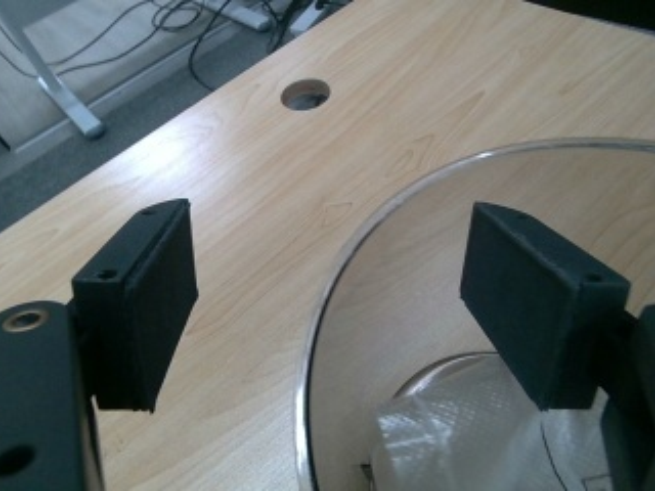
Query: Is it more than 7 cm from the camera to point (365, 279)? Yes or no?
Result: yes
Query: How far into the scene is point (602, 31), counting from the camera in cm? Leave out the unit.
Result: 43.3
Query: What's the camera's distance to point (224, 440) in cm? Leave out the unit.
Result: 25.8
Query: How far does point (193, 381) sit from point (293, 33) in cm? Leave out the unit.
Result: 160.4
